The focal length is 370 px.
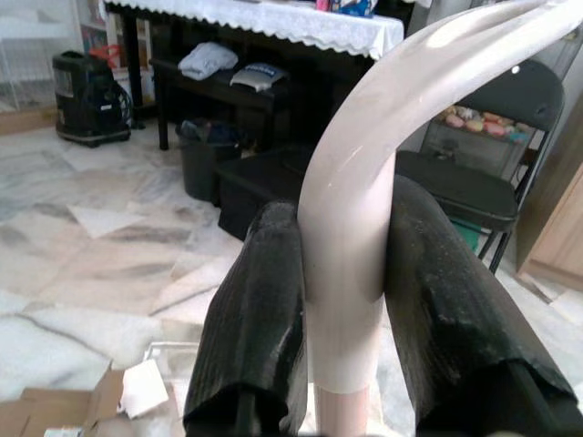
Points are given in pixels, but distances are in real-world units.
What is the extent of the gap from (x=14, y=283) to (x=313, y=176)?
3.861 feet

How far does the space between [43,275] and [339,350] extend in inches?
45.31

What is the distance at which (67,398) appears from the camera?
731 millimetres

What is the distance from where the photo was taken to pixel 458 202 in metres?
0.919

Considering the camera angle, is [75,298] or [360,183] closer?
[360,183]

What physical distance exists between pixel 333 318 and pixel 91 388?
88.6 cm

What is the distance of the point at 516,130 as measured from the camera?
129.2 centimetres

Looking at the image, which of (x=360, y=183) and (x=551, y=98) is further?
(x=551, y=98)

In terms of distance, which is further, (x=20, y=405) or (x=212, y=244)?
(x=212, y=244)

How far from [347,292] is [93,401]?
83.2 centimetres

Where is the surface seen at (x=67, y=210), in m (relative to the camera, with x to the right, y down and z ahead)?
(-0.774, -0.007, 1.250)

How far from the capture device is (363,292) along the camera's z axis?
0.085 meters

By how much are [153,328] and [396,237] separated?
37.72 inches

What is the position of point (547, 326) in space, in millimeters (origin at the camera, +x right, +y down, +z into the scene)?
(782, 351, 1129)

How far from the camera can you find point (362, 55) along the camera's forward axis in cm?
128.9

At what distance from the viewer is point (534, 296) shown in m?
1.240

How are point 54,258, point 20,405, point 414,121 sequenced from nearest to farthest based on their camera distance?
point 414,121 < point 20,405 < point 54,258

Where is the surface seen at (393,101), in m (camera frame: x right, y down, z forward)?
(0.017, -0.019, 0.064)

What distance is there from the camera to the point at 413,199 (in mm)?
80

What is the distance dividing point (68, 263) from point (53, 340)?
0.259m

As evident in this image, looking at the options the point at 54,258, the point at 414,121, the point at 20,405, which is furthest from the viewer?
the point at 54,258

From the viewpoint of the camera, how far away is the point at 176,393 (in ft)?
2.557

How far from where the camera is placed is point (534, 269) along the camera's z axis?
1.290m
